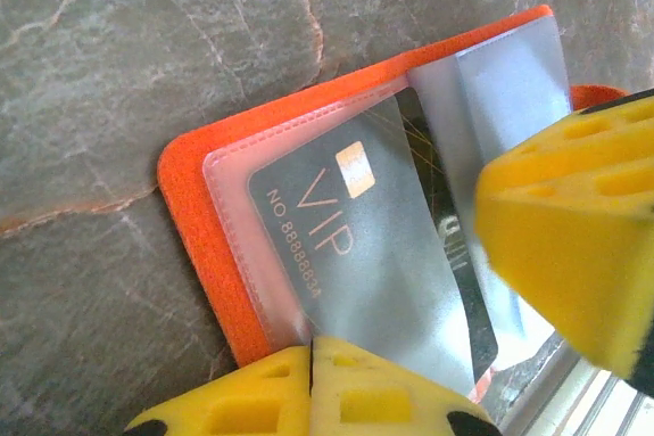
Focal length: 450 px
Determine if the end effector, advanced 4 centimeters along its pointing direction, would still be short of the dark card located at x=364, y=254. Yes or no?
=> No
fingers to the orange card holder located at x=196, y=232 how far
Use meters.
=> 0.039
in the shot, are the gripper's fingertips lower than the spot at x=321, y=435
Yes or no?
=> No
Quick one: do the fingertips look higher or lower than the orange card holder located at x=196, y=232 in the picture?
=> Lower
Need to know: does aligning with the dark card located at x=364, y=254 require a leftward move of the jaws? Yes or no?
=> No
